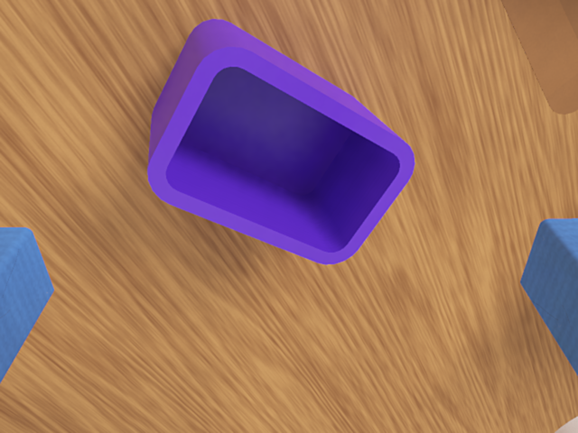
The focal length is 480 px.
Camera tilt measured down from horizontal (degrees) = 57 degrees
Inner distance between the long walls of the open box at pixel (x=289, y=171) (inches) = 1.5 in
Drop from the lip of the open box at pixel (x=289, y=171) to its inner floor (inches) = 1.6 in
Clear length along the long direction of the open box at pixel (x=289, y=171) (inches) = 2.5 in
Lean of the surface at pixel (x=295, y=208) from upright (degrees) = 0 degrees
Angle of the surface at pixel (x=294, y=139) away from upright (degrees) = 90 degrees
